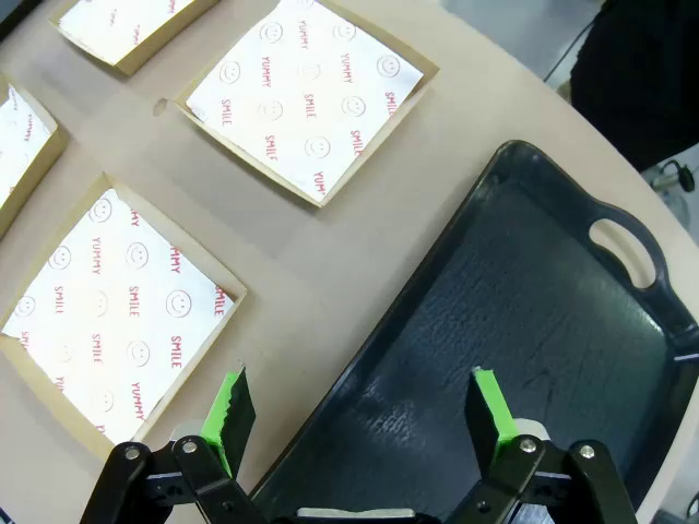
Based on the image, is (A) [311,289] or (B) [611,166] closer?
(A) [311,289]

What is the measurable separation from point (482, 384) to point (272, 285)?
161 mm

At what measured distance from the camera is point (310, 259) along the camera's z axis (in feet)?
0.83

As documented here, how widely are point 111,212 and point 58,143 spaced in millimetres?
76

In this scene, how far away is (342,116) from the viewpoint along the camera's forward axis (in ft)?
0.87

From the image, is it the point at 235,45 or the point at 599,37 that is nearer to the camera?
the point at 235,45

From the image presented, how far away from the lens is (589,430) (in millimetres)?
258

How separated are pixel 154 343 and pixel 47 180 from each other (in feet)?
0.52

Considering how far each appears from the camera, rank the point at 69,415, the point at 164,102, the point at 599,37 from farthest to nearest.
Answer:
the point at 599,37 > the point at 164,102 > the point at 69,415

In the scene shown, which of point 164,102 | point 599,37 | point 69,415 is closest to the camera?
point 69,415

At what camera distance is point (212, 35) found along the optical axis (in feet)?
0.90

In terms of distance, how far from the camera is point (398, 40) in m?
0.26

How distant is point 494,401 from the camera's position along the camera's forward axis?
111mm

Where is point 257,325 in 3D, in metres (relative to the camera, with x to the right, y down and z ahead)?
(-0.061, 0.034, 0.242)

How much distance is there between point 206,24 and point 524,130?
283 millimetres

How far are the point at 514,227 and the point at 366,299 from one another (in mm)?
124

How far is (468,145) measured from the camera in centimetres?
28.6

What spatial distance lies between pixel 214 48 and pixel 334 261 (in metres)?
0.20

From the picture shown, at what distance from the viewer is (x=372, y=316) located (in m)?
0.25

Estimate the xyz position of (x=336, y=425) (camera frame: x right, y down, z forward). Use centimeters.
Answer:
(-1.1, 9.6, 23.4)

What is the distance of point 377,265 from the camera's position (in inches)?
10.23

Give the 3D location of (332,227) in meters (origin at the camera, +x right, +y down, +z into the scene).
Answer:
(-0.015, -0.029, 0.260)

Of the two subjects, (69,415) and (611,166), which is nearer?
(69,415)
